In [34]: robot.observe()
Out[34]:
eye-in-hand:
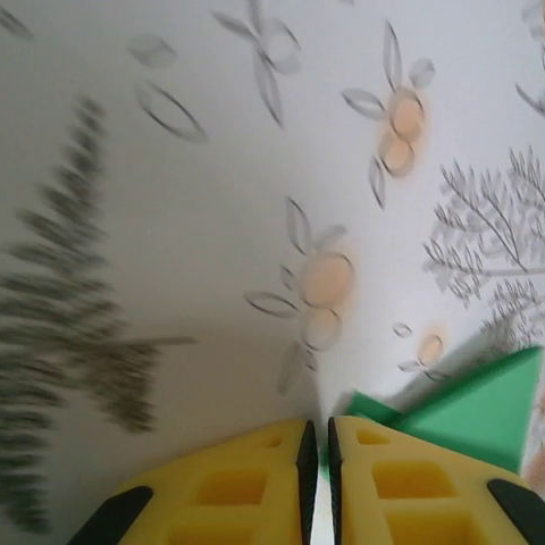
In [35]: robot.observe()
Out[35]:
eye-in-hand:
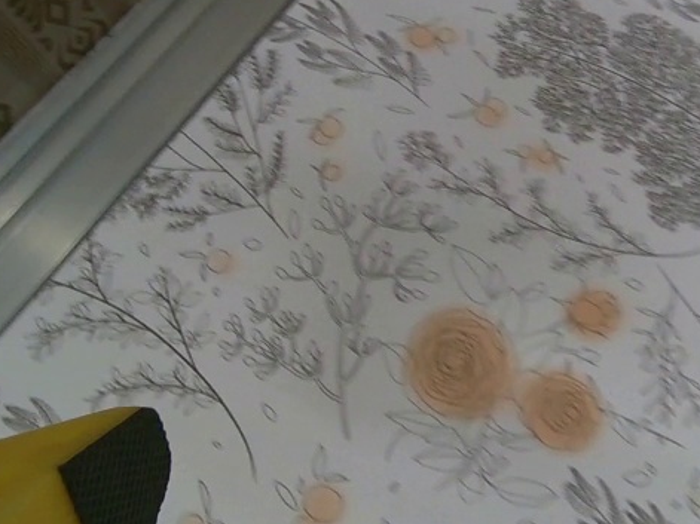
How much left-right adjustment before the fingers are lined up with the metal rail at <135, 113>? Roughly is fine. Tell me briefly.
Something like 13 cm left.
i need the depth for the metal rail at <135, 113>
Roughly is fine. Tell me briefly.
The metal rail at <135, 113> sits about 24 cm away.
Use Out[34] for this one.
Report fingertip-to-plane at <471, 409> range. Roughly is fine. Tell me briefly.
I estimate 5 cm.
